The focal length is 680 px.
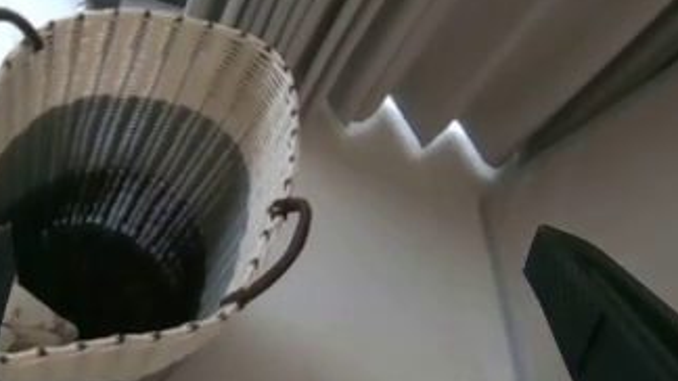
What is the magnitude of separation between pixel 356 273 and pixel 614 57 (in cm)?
54.0

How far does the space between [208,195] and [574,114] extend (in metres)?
0.69

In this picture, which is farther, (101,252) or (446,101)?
(446,101)

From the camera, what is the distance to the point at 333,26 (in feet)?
3.78

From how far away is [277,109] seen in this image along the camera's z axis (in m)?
0.81

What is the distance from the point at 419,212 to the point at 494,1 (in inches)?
15.05

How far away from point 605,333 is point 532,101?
1.16 m

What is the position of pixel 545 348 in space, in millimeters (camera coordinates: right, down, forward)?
(350, 276, 1227)

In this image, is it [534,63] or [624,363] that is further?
[534,63]

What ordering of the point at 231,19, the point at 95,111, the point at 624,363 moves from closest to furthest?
the point at 624,363, the point at 95,111, the point at 231,19

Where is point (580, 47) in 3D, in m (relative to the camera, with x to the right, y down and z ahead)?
(0.381, -0.227, 1.209)

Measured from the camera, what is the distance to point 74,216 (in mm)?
868

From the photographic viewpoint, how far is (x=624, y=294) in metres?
0.18

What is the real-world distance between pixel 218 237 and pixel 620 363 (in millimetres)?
771

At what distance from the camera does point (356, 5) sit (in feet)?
3.67

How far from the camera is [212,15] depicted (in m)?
1.15

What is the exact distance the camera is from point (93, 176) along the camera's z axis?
2.818 feet

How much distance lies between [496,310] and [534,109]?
1.190 ft

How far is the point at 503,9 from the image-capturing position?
3.877 ft

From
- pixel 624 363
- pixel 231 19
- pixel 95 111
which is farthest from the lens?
pixel 231 19

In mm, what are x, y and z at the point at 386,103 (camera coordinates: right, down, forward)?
(86, -170, 1413)

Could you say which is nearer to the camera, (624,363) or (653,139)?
(624,363)

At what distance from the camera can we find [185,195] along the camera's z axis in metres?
0.91
